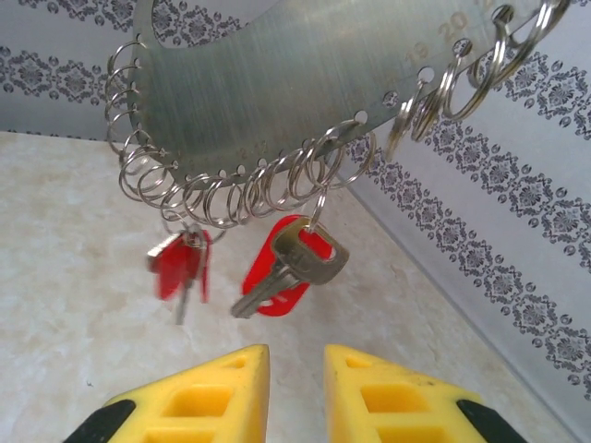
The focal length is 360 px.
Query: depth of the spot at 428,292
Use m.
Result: 0.612 m
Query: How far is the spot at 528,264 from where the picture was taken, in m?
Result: 0.546 m
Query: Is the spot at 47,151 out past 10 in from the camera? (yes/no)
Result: yes
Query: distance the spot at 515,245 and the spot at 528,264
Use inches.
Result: 1.3 in
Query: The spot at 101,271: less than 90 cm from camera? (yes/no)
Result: yes
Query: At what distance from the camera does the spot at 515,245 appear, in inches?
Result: 22.1 in
